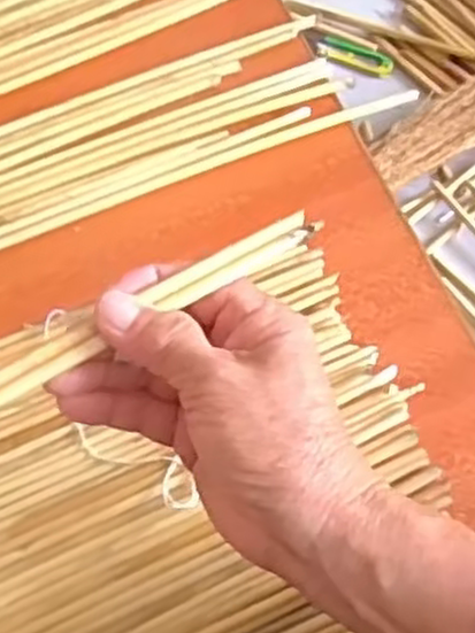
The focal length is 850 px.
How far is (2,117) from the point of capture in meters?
0.611

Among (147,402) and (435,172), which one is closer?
(147,402)

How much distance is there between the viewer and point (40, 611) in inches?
18.70

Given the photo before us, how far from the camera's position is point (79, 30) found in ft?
2.062

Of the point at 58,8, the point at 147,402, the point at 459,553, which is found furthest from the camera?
the point at 58,8

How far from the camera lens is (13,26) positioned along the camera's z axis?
0.636 m

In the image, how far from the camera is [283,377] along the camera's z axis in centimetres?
31.1

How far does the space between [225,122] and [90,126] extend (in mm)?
95

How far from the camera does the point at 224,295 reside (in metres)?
0.345

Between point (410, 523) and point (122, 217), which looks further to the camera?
point (122, 217)

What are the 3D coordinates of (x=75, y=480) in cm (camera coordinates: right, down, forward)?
(-9.4, 9.6, 49.9)

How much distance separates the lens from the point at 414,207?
32.11 inches

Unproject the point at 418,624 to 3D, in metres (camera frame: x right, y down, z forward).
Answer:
(0.060, 0.103, 0.282)

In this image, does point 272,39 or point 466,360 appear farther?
point 272,39

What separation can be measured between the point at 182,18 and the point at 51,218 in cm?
18.2

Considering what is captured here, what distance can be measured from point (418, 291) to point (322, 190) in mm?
94

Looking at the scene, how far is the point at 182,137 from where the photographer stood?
0.591 metres

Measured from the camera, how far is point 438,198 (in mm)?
816

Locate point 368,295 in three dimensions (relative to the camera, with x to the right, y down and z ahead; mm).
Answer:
(83, -13, 536)

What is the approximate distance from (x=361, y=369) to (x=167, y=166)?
0.198m

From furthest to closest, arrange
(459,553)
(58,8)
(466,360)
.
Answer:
(58,8) → (466,360) → (459,553)

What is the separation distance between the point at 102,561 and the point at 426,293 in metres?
0.254

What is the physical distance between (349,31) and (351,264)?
1.482ft
